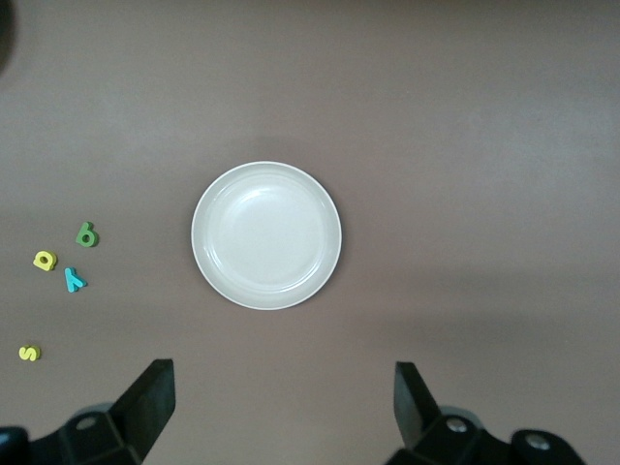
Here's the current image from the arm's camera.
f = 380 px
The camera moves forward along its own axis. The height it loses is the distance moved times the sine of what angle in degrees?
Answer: 84 degrees
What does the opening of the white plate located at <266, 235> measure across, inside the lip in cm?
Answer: 18.8 cm
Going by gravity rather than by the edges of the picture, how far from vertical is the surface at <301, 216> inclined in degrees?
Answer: 88 degrees
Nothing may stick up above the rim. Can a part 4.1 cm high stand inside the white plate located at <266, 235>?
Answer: no
